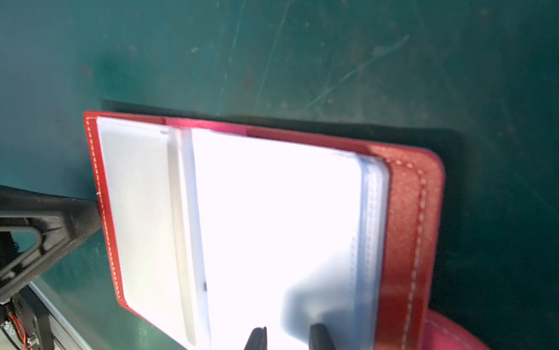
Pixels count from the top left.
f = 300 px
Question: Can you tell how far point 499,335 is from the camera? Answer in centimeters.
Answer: about 7 centimeters

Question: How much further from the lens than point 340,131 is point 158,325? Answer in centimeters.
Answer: about 6 centimeters

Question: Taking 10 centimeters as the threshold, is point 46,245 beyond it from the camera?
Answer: yes

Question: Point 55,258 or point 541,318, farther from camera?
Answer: point 55,258

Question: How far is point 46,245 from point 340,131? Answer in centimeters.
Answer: about 16 centimeters

